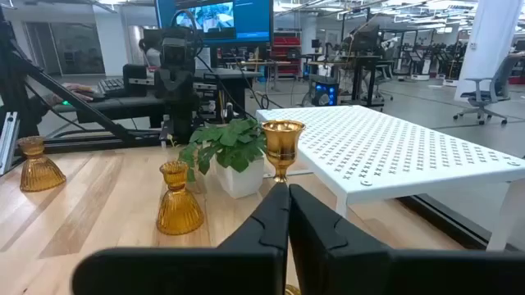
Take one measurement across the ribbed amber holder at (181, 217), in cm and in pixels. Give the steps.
Physical size: about 10.1 cm
Opposite edges: (180, 161), (180, 233)
Apparent size = 233 - 161 = 72 px
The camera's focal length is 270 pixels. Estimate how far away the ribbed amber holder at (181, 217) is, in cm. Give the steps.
Depth = focal length * physical size / apparent size = 270 * 10.1 / 72 = 37.9 cm
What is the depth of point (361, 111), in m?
0.499
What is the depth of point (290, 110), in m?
0.504
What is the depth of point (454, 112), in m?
4.515
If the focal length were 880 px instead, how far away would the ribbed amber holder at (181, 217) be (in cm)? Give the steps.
Depth = focal length * physical size / apparent size = 880 * 10.1 / 72 = 123.4 cm
